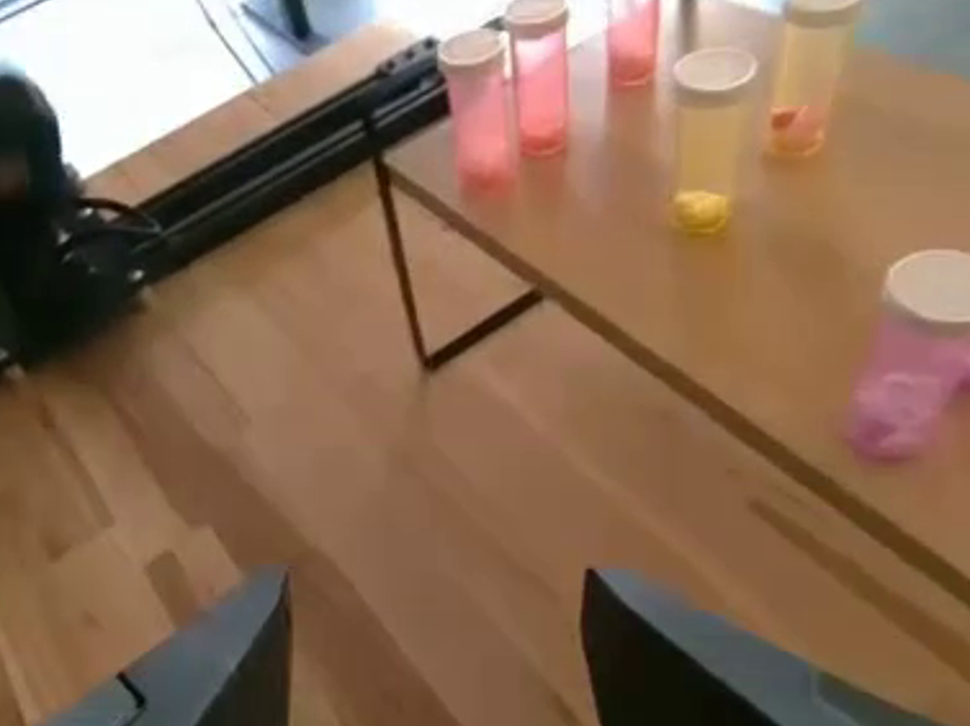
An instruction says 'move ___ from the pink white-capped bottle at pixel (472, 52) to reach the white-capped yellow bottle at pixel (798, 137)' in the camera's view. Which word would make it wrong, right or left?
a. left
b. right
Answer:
a
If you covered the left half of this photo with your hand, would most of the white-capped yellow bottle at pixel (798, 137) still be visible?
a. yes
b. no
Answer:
a
